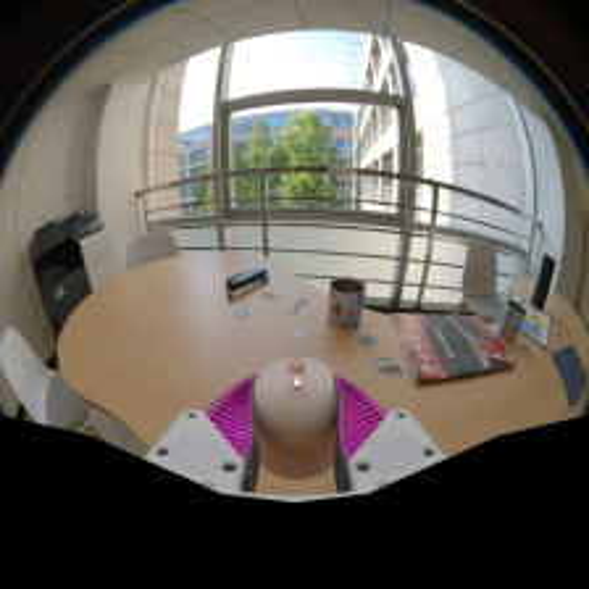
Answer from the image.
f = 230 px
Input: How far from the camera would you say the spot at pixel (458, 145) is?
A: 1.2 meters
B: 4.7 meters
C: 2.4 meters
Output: A
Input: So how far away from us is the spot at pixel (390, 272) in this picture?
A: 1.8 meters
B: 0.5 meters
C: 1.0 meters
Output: A
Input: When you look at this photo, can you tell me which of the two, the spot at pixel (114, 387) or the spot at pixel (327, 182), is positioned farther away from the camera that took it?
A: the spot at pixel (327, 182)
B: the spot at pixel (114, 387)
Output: A
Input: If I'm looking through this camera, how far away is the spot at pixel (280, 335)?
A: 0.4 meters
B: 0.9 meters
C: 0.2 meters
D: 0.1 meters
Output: A
